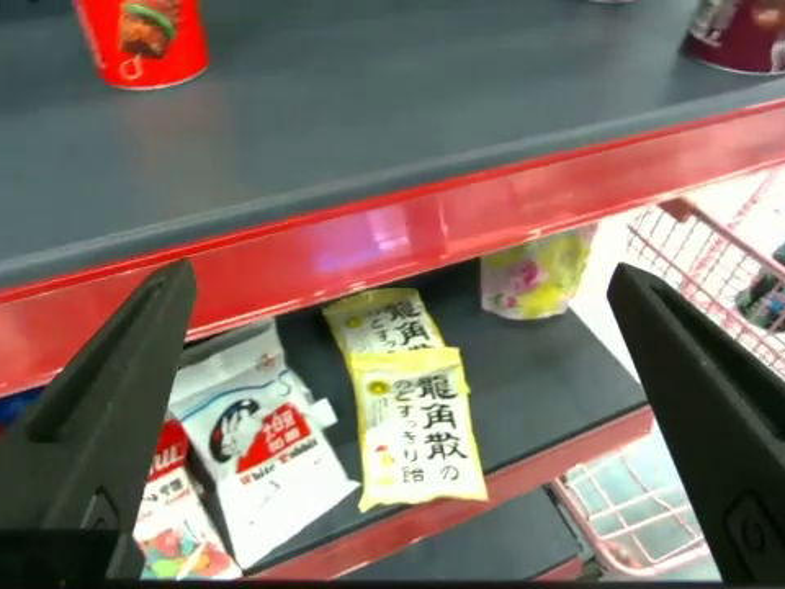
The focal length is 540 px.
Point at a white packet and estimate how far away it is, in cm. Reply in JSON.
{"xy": [241, 408], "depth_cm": 58.2}
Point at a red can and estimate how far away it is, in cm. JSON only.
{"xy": [749, 33], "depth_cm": 31.4}
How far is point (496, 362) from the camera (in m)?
0.69
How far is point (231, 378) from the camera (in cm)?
60.6
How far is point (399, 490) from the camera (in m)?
0.55
